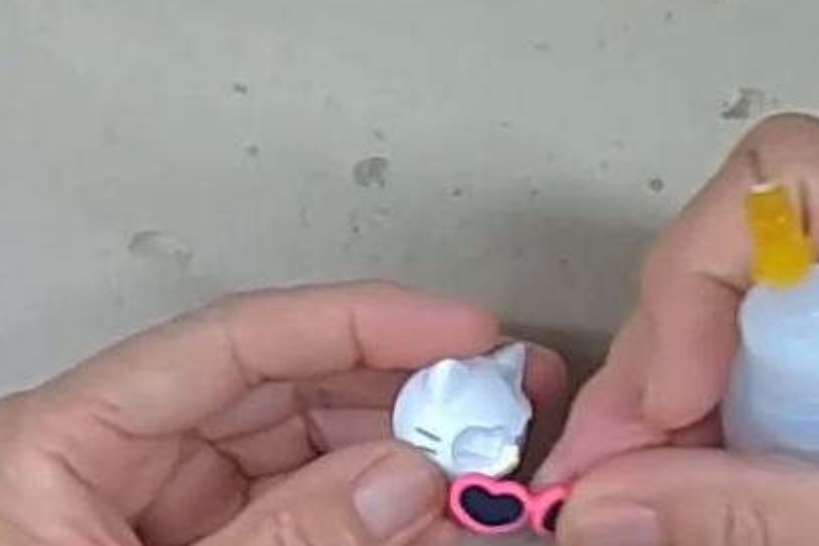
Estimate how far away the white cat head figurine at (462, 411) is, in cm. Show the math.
Edges: (391, 412), (532, 412)
Actual span: about 2.4 cm
Apparent span = 532 - 391 = 141 px
Focal length: about 1170 px
Distance from the camera = focal length * actual span / apparent span = 1170 * 2.4 / 141 = 19.9 cm
